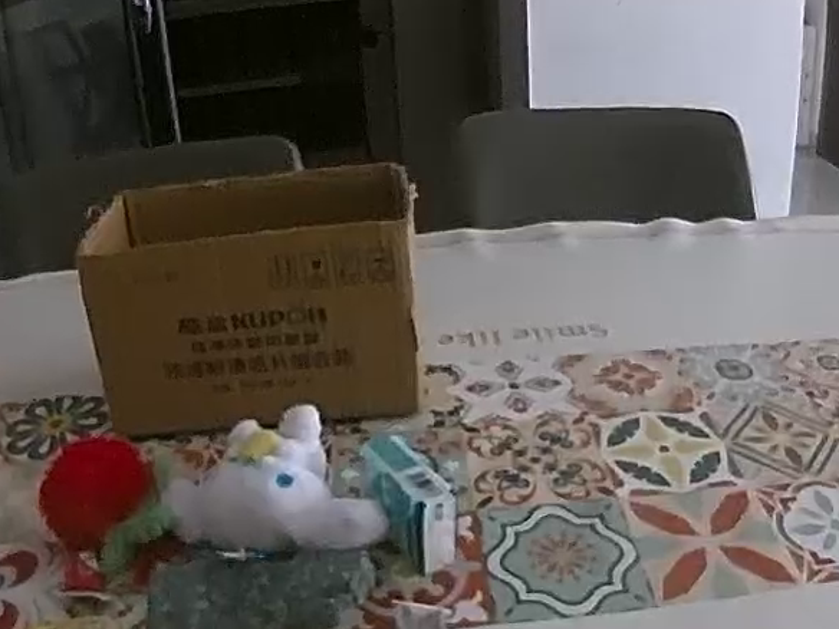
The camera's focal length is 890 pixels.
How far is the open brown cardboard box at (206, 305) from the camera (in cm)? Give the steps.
Actual span ≈ 23.1 cm
Edges: (86, 316), (414, 287)
Span in the image = sqrt((414 - 86)^2 + (316 - 287)^2) = 329 px
Distance = focal length * actual span / span in the image = 890 * 23.1 / 329 = 62.5 cm
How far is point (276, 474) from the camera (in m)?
0.503
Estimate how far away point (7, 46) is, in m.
1.634
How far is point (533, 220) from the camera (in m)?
1.002
